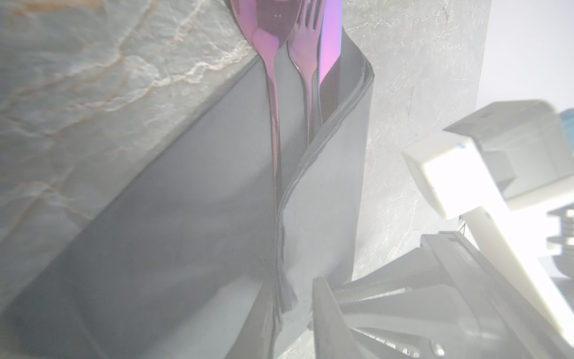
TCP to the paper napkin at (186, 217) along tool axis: 0.3 inches
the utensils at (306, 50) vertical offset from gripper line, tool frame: Up by 3.8 inches
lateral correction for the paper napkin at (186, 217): Left
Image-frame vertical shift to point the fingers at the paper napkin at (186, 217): Up
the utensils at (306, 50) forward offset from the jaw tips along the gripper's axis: 2.8 inches
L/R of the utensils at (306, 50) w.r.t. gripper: Right
